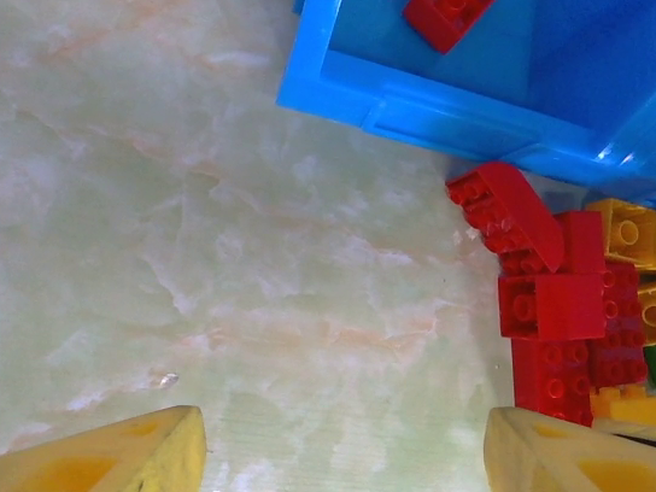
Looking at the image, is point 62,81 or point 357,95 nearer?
point 357,95

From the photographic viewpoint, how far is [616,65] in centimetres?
20.3

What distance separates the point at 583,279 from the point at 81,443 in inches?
8.90

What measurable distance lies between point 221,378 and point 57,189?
0.11 m

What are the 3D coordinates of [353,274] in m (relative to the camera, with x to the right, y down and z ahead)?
(0.013, 0.014, 0.233)

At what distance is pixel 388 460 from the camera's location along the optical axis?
22.7cm

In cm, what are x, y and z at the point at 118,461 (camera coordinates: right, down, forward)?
(-3.0, 3.1, 6.8)

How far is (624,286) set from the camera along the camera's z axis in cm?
24.6

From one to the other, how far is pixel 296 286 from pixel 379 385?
0.06m

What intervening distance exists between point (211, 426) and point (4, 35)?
0.19 m

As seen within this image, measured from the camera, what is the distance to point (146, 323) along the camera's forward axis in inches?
8.20

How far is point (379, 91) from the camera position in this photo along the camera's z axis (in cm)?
18.7

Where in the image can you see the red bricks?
(556, 308)

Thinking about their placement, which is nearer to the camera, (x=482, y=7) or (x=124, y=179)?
(x=124, y=179)

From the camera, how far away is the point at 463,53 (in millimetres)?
260

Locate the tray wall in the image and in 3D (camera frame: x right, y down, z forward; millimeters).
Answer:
[435,115], at (45, -55, 197)

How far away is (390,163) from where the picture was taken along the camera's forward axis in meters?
0.24

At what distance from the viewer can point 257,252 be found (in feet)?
0.73

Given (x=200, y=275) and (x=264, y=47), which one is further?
(x=264, y=47)
